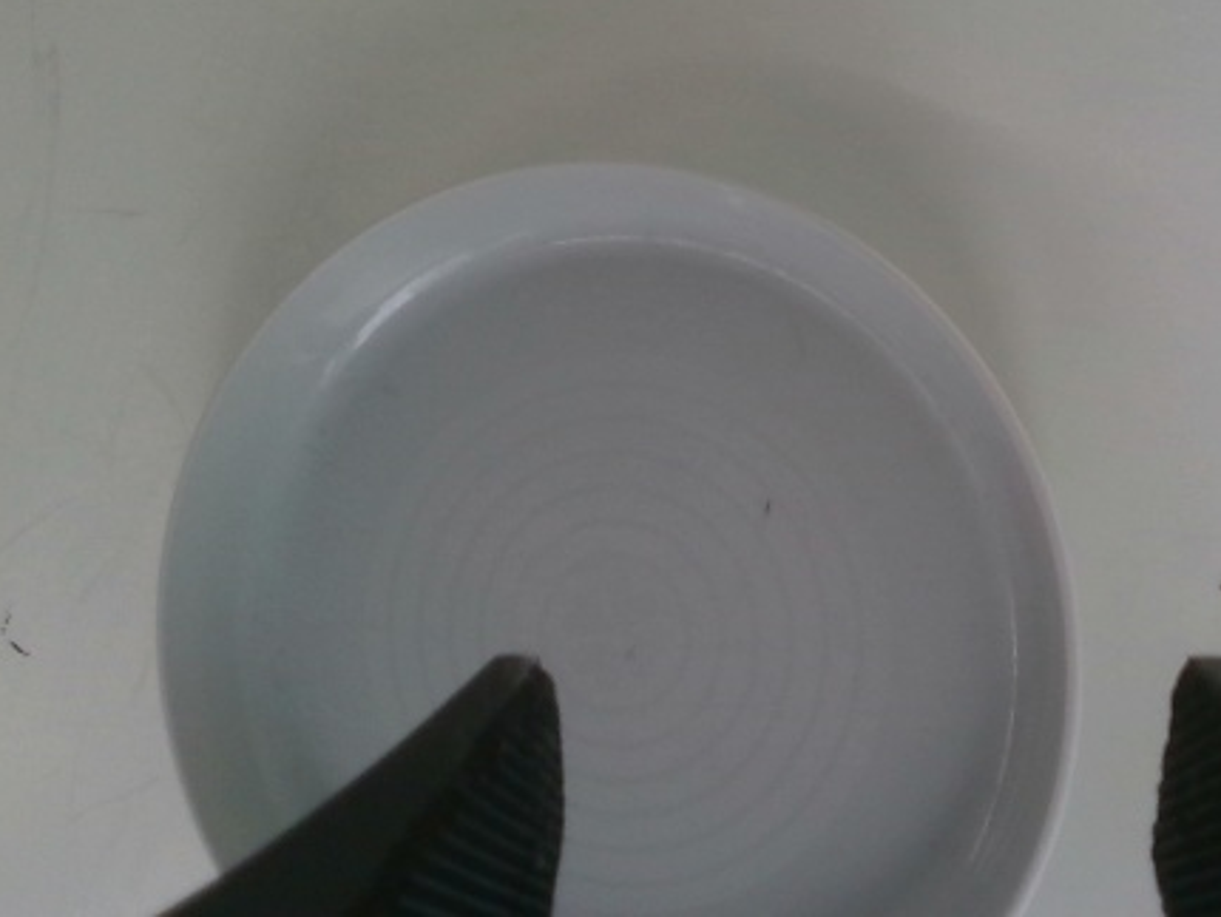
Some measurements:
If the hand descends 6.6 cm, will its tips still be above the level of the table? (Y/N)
Y.
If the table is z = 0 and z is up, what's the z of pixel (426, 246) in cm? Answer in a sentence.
Measured up from the table, pixel (426, 246) is at 1.8 cm.
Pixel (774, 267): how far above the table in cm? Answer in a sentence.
Measured up from the table, pixel (774, 267) is at 1.6 cm.
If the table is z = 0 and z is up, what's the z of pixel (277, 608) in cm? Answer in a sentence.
Relative to the table, the height of pixel (277, 608) is 1.5 cm.
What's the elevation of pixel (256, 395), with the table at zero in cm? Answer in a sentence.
Relative to the table, the height of pixel (256, 395) is 2.0 cm.
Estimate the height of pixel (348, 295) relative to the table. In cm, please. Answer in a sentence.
Pixel (348, 295) is 1.8 cm above the table.
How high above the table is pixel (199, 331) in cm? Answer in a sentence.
Relative to the table, the height of pixel (199, 331) is 0.0 cm.
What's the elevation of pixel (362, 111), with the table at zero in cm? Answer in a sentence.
Pixel (362, 111) is 0.0 cm above the table.
